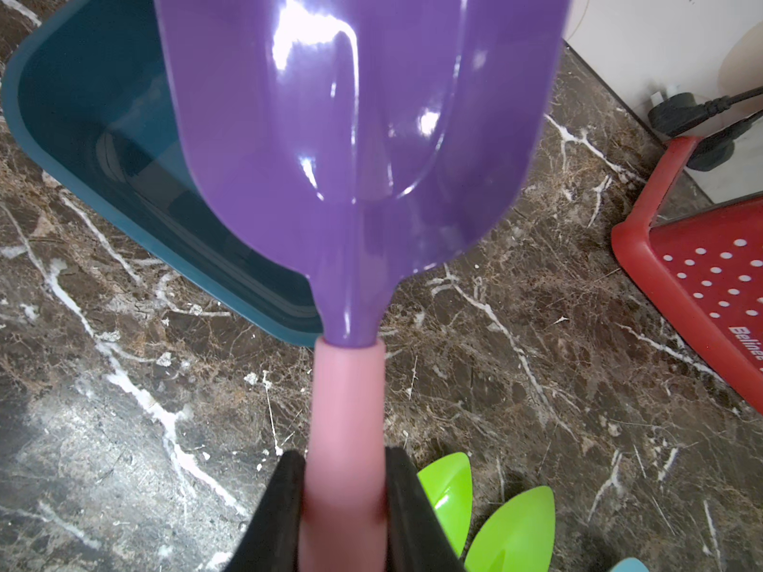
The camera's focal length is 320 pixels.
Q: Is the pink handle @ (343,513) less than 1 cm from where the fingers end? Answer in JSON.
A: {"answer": false}
